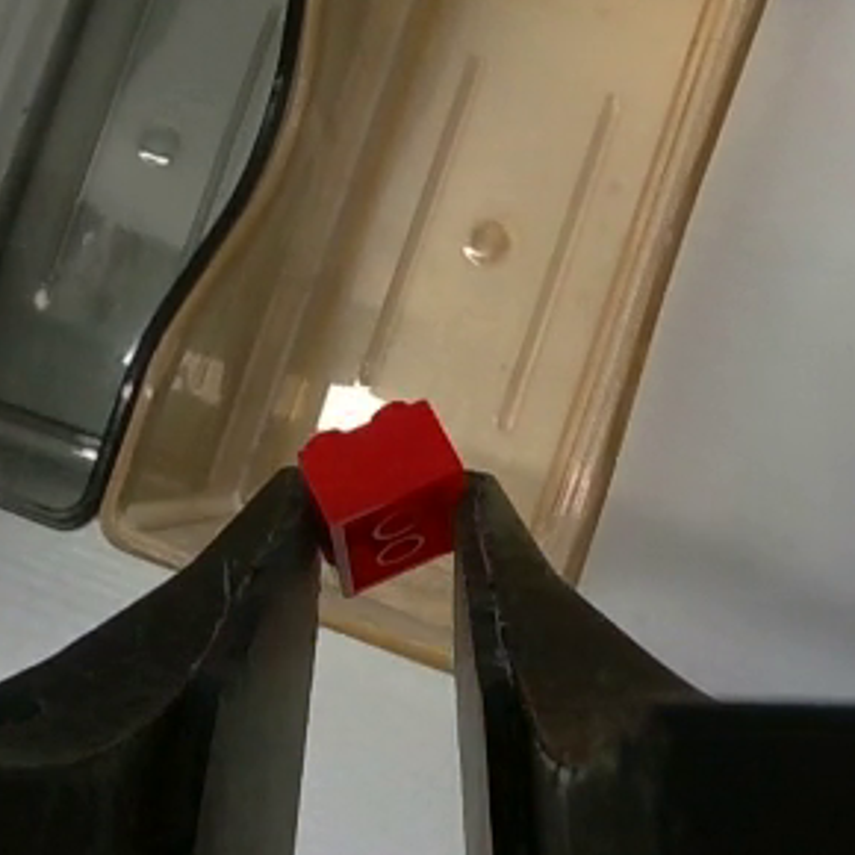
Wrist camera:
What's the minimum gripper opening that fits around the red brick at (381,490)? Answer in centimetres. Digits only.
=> 1.7
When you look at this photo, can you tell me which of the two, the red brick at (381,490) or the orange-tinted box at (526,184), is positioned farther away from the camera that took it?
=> orange-tinted box
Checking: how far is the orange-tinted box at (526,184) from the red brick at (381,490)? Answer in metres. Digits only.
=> 0.138
